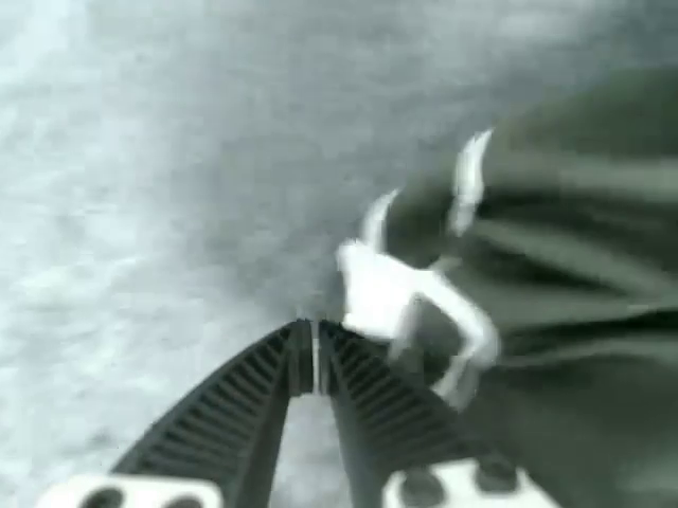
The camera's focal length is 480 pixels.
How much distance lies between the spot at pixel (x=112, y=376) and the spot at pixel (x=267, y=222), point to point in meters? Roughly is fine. 0.06 m
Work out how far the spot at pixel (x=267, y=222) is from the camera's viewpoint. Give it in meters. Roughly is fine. 0.13 m
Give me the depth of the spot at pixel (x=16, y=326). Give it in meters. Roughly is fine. 0.14 m
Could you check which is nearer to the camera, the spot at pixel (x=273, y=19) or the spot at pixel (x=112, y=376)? The spot at pixel (x=273, y=19)
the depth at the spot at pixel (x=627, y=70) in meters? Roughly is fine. 0.11 m
